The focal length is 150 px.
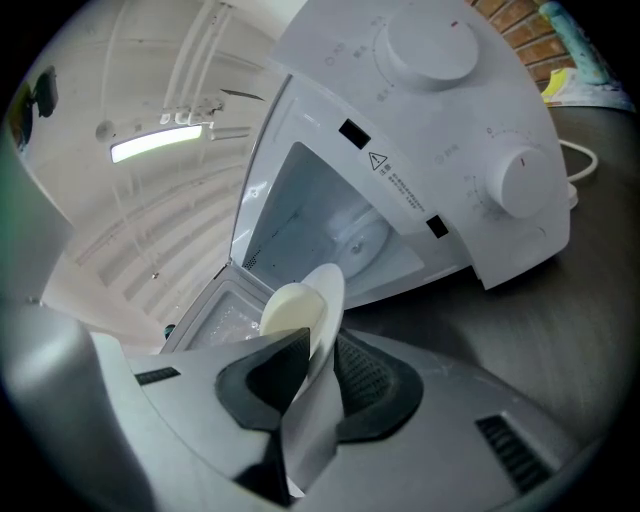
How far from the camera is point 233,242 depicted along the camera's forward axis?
25.0 centimetres

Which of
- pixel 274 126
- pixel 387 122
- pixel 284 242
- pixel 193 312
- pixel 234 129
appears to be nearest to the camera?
pixel 387 122

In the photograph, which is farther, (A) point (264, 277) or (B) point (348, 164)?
(A) point (264, 277)

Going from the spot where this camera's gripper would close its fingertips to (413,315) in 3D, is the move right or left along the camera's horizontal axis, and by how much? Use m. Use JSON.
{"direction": "right", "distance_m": 0.122}

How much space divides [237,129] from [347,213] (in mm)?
2884

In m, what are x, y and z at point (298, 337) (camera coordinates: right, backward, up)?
(-0.015, -0.090, -0.054)

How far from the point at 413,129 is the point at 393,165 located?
3.0cm

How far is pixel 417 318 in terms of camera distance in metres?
0.159

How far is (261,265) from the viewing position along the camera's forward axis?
0.336 meters

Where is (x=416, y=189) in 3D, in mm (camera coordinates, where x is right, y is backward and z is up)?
(74, -102, 51)

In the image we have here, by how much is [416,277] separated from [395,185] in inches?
4.43

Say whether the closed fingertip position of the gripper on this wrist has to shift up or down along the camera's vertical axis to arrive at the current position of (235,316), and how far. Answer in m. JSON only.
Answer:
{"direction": "down", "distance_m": 0.077}

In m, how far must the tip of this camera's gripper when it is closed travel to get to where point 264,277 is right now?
0.251

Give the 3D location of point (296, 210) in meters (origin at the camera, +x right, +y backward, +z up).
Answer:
(-0.079, -0.452, 0.135)

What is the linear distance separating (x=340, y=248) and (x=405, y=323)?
0.929 feet

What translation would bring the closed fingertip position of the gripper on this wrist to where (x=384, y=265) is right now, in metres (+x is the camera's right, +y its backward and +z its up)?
(0.098, -0.104, 0.037)

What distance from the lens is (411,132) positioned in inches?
2.98

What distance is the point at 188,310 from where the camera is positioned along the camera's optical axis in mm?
226

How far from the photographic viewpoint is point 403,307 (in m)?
0.187

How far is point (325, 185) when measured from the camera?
0.397 m

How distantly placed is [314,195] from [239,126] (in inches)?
110.54

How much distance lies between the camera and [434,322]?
0.451 feet

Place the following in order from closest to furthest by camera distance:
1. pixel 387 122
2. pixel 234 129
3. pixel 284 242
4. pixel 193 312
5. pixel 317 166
pixel 387 122
pixel 193 312
pixel 317 166
pixel 284 242
pixel 234 129

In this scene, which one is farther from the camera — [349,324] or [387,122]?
[349,324]

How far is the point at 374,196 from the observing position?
12.0 cm

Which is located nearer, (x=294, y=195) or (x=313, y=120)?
(x=313, y=120)

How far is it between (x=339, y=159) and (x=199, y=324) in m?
0.350
